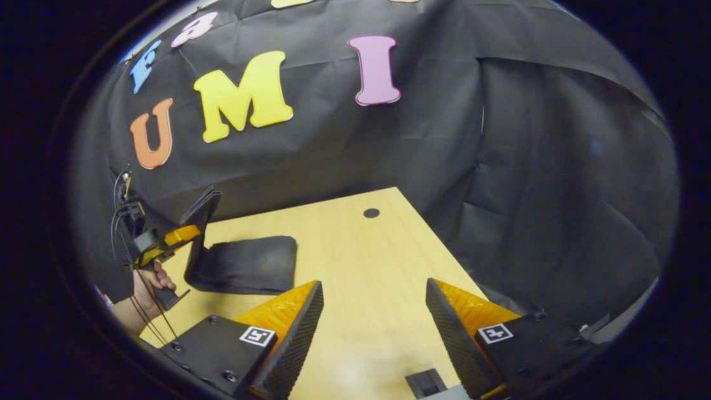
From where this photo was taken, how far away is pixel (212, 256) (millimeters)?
506 mm.

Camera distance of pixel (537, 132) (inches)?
The camera is 18.2 in from pixel (537, 132).

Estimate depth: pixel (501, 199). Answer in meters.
I'd estimate 0.715 m.

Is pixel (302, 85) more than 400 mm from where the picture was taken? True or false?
true

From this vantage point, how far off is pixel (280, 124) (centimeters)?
59.9 cm.

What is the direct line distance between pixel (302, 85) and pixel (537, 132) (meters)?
They're about 0.822 m apart.

